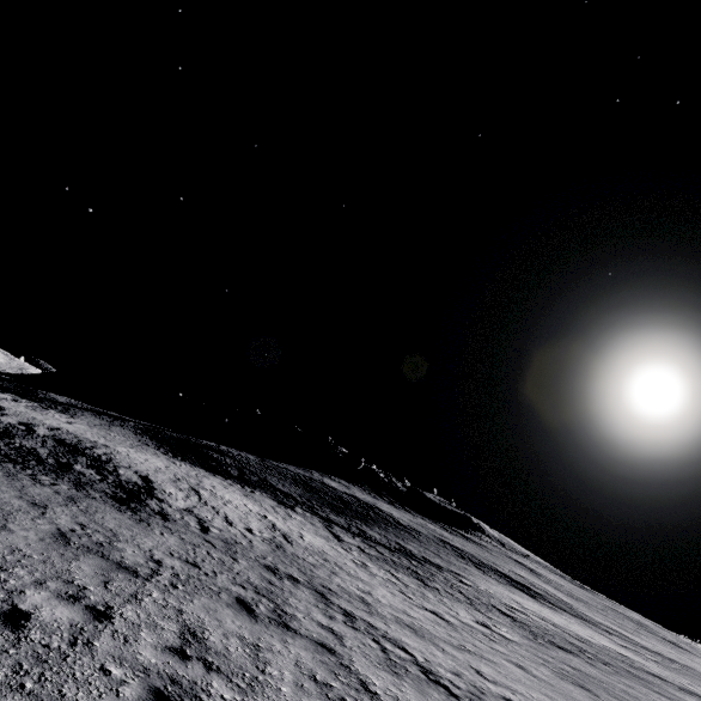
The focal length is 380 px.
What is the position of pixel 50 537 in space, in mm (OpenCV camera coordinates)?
(-5999, 3794, 7546)

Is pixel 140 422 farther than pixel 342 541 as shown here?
Yes

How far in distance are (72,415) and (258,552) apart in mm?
29469

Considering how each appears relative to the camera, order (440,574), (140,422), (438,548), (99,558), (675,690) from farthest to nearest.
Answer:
(140,422) → (438,548) → (440,574) → (675,690) → (99,558)

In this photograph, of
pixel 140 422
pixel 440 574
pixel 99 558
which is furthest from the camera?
pixel 140 422

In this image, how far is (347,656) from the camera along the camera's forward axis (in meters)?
7.04

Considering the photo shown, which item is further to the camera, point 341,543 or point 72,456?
point 341,543

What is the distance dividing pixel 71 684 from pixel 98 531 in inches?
248

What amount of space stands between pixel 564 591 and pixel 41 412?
5986 centimetres

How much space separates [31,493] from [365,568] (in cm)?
1417

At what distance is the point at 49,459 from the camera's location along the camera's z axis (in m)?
15.9

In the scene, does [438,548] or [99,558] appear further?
[438,548]

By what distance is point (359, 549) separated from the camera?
2321 cm

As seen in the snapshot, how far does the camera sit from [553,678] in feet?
36.8

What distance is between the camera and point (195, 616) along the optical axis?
20.7 feet

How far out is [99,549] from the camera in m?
7.86

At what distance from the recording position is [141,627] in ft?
17.5

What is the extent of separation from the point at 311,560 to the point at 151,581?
9.85m

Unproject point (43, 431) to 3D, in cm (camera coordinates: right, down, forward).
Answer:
(-1706, 462, 2116)

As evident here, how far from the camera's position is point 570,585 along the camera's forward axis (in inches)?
2336

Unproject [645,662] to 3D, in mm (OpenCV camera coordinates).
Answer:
(18945, 20144, 23895)

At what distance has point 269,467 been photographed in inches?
1747

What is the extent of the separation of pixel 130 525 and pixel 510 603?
24.4m
